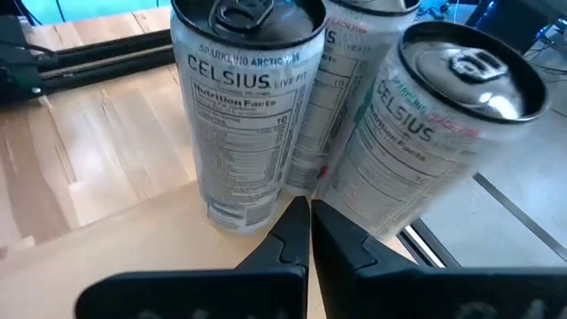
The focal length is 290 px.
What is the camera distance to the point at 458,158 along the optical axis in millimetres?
99

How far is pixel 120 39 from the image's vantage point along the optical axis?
506 mm

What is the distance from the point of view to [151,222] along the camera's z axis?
20.7 centimetres

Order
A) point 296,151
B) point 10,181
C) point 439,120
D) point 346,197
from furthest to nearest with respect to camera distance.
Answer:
point 10,181 → point 296,151 → point 346,197 → point 439,120

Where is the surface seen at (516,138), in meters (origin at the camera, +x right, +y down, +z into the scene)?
(0.076, -0.007, 0.094)

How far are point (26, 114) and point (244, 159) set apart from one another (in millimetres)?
455

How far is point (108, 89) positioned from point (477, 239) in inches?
63.62

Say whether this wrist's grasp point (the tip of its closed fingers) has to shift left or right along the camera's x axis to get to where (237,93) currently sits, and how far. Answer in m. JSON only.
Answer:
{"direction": "left", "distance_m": 0.028}

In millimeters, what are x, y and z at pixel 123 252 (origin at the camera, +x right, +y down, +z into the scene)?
(-112, 63, 193)

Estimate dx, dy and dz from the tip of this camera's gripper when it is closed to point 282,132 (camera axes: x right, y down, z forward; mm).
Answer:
(-13, -30, 14)

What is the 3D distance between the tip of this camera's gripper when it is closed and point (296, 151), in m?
0.083

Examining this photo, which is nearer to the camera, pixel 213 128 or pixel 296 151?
pixel 213 128

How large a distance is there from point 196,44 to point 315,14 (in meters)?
0.044

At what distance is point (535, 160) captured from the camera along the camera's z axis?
5.905 feet

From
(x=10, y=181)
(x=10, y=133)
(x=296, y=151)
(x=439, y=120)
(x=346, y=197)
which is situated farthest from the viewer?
(x=10, y=133)

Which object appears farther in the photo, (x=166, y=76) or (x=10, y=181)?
(x=166, y=76)

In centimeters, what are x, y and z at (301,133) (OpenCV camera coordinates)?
(0.8, -1.6, 17.4)

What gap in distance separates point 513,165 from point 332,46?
2116 millimetres

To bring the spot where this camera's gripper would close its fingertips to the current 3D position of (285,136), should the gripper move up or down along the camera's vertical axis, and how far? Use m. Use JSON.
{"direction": "up", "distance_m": 0.029}

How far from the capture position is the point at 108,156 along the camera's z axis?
0.390 metres

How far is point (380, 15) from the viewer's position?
114 mm

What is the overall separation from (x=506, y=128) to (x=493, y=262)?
1.614m

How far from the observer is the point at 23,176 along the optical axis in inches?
13.96

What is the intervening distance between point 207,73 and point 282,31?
2.8cm

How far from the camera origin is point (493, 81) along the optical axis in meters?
0.099

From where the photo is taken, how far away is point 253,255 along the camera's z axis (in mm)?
64

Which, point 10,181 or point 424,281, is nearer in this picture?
point 424,281
